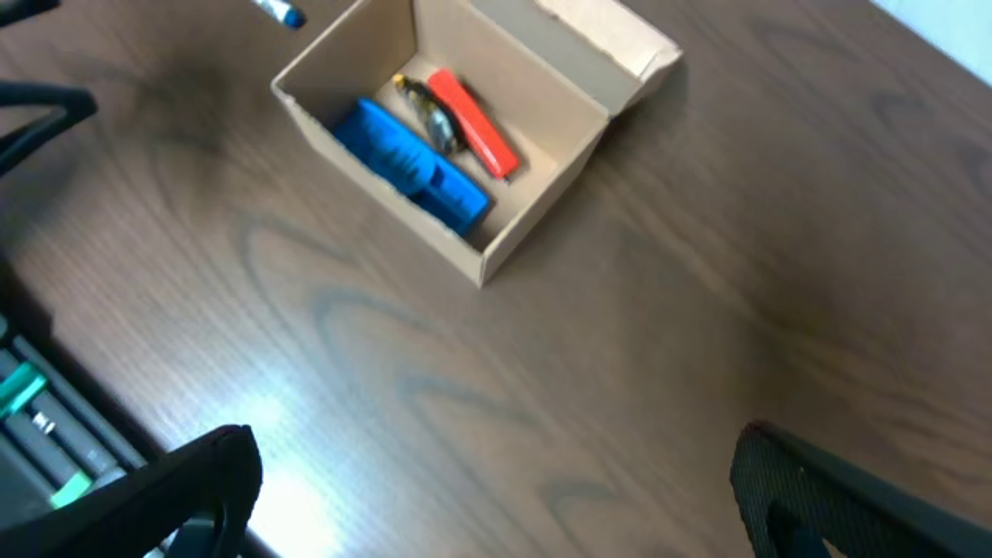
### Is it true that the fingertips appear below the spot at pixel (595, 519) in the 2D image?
No.

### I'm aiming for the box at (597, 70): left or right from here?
Right.

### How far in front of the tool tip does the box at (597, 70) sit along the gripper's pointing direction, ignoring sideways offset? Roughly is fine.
Approximately 40 centimetres.

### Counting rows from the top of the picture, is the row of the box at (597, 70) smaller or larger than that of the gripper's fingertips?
Smaller.

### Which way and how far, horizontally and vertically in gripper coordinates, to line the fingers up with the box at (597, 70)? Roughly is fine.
Right by 9 centimetres, up by 5 centimetres.

